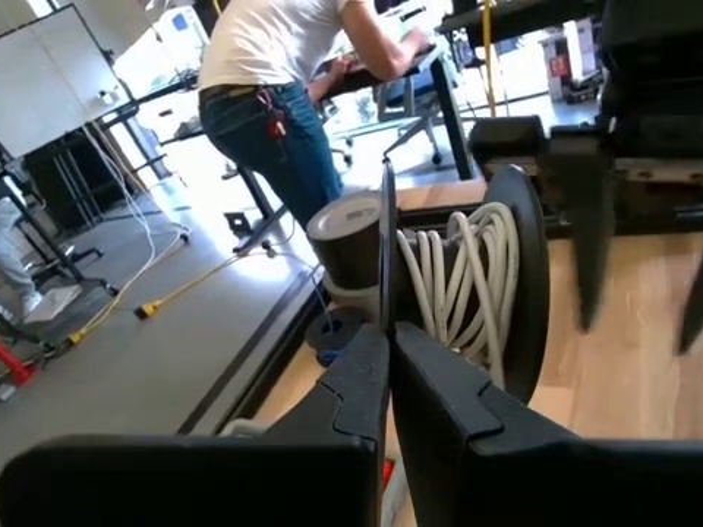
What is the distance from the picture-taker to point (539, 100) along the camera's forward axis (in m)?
3.031

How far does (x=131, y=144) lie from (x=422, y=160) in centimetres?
314.7

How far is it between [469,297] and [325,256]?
0.434m

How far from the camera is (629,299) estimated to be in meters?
0.474

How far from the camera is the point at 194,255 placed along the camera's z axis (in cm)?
326.6

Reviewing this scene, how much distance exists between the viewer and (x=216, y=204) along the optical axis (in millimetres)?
3988

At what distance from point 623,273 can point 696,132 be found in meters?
0.334

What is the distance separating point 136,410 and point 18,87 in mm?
2915

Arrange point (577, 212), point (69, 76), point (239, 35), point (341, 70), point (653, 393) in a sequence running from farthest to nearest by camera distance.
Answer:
point (69, 76) > point (341, 70) > point (239, 35) > point (653, 393) > point (577, 212)

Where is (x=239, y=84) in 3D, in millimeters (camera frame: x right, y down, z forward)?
(-276, -439, 1151)

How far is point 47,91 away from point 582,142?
4.333 meters

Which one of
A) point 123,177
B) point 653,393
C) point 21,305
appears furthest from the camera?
point 123,177

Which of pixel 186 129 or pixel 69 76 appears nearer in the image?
pixel 186 129

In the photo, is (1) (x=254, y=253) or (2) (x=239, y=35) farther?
(1) (x=254, y=253)

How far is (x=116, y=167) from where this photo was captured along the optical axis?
15.168 ft

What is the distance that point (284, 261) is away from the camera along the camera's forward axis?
2696 millimetres

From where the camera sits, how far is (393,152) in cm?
335.5

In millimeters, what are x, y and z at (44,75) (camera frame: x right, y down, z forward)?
(-2359, -1446, 3537)

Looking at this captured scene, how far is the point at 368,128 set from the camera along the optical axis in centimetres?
352.6

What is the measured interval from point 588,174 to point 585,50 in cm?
318.3

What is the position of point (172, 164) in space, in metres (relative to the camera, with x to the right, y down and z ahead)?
(-1.803, -0.991, 4.686)

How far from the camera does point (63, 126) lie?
3677mm

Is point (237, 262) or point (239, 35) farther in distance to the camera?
point (237, 262)
